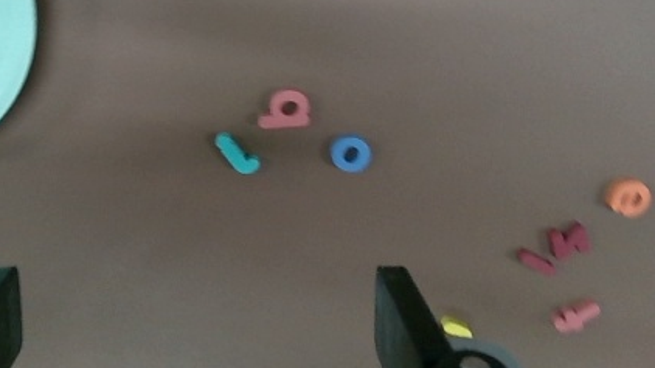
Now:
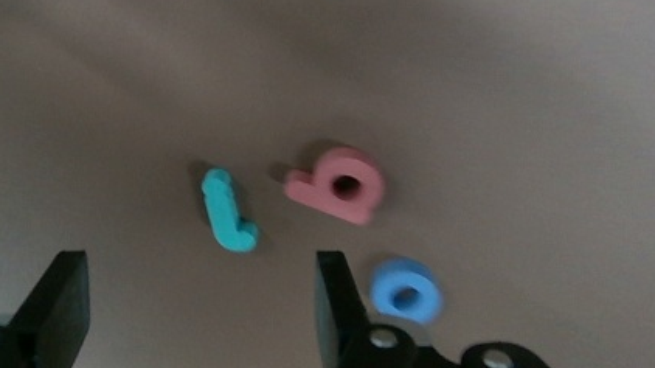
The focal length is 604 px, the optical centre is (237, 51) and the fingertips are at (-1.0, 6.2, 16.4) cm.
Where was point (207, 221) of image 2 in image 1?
[228, 162]
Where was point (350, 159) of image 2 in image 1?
[283, 92]
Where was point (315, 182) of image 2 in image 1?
[272, 113]
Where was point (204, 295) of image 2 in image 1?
[246, 208]
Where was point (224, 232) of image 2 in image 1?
[240, 164]
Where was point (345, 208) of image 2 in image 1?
[294, 119]
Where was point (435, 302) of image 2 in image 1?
[367, 149]
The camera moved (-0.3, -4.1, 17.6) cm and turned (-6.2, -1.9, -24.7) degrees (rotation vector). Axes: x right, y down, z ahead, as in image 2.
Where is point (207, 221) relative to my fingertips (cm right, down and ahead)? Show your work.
Match in image 1: (228, 162)
Lens distortion: small
Corrected for the turn = (228, 162) rotated by (6.2, 1.9, 24.7) degrees = (216, 88)
Parallax in y = 88 - 221 = -133 px
Pixels from centre = 88 - 51 = 37 px
Depth = (focal length * move down - pixels from centre * move ahead) / parallax = (604 * (-4.1) - 37 * 17.6) / (-133) = (-2476.4 - 651.2) / (-133) = -3127.6 / (-133) = 23.5 cm
Right of the camera = (x - centre x) * depth / focal length = (207 - 237) * 23.5 / 604 = -1.2 cm
Down from the camera = (y - centre y) * depth / focal length = (221 - 51) * 23.5 / 604 = 6.6 cm
Offset = (right, down, depth) - fingertips = (-1.2, 6.6, 23.5) - (-1.0, 6.2, 16.4) = (-0.2, 0.4, 7.1) cm
Between the fingers? no
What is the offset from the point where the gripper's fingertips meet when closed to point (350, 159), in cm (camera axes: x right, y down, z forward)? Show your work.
Match in image 1: (283, 92)
Lens distortion: small
Corrected for the turn = (283, 92) rotated by (6.2, 1.9, 24.7) degrees = (295, 48)
Parallax in y = 48 - 159 = -111 px
Pixels from centre = 48 - 51 = -3 px
Depth = (focal length * move down - pixels from centre * move ahead) / parallax = (604 * (-4.1) - (-3) * 17.6) / (-111) = (-2476.4 - (-52.8)) / (-111) = -2423.6 / (-111) = 21.8 cm
Right of the camera = (x - centre x) * depth / focal length = (350 - 237) * 21.8 / 604 = 4.1 cm
Down from the camera = (y - centre y) * depth / focal length = (159 - 51) * 21.8 / 604 = 3.9 cm
Offset = (right, down, depth) - fingertips = (4.1, 3.9, 21.8) - (-1.0, 6.2, 16.4) = (5.1, -2.3, 5.4) cm
Between the fingers? no
